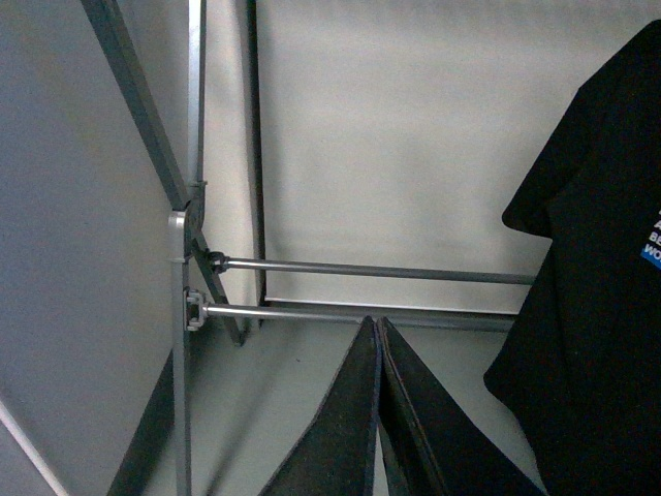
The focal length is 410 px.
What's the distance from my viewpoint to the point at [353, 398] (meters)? Maybe 0.072m.
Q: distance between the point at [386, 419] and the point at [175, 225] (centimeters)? Best guess: 80.9cm.
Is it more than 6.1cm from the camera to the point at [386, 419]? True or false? true
